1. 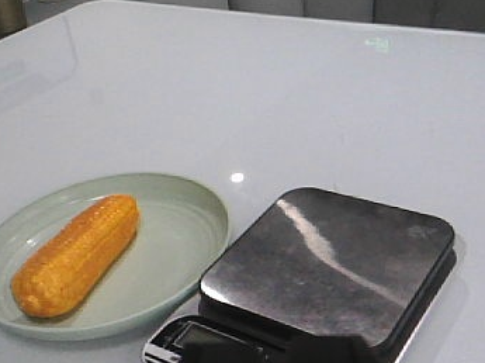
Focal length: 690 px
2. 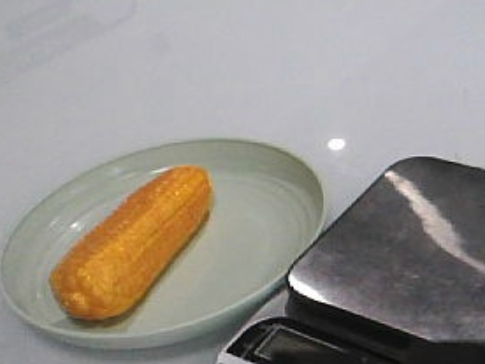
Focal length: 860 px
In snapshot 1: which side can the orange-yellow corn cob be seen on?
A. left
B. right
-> A
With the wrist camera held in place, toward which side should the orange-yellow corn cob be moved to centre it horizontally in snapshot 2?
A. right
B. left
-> A
